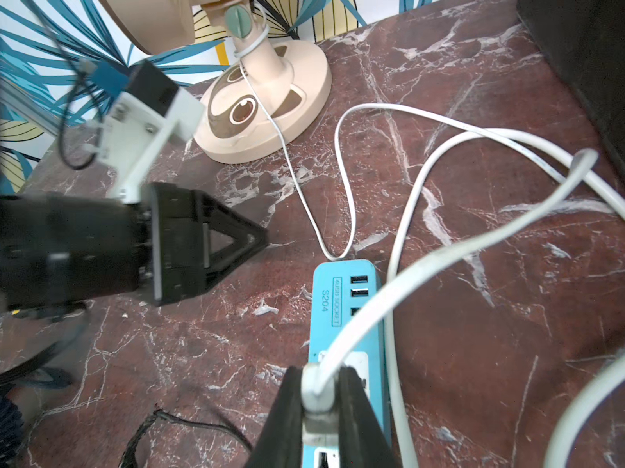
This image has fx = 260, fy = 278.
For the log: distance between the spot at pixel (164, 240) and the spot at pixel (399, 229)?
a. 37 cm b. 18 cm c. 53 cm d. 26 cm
b. 18 cm
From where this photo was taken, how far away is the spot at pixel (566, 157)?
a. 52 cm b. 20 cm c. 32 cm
b. 20 cm
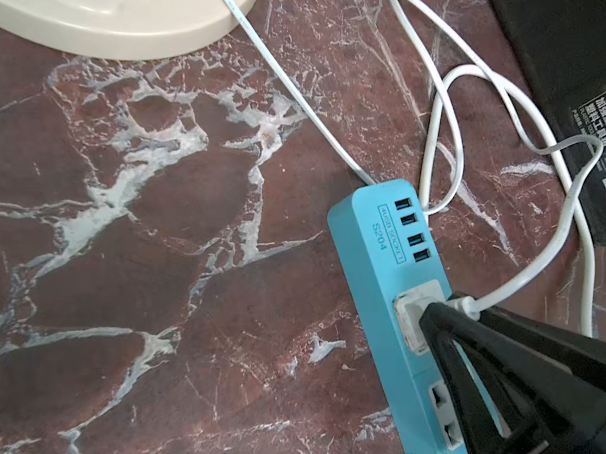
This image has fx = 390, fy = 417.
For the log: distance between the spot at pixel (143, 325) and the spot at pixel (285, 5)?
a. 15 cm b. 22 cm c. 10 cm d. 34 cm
b. 22 cm
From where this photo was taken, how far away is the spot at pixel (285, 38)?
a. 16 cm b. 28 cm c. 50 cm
b. 28 cm
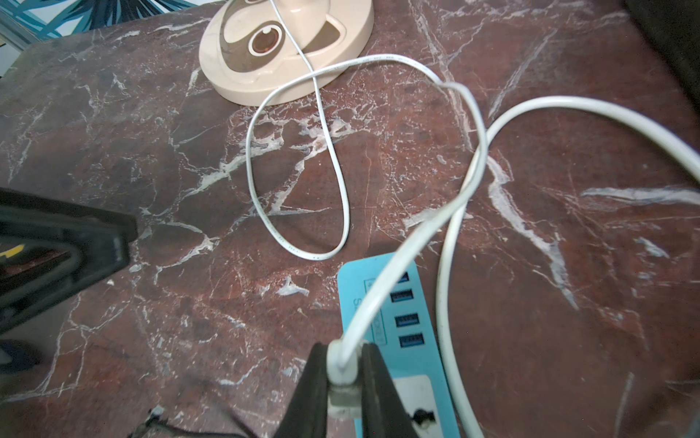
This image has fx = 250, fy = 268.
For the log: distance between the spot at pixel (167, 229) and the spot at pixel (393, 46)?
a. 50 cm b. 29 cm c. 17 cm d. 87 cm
b. 29 cm
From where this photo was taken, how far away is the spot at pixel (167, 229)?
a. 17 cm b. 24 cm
b. 24 cm
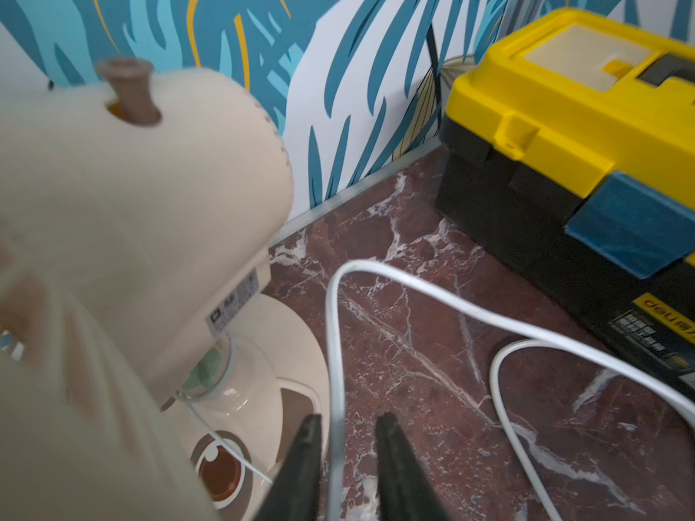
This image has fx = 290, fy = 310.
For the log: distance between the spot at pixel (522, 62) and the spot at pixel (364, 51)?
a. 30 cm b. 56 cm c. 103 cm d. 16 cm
d. 16 cm
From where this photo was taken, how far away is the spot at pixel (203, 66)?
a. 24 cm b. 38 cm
a. 24 cm
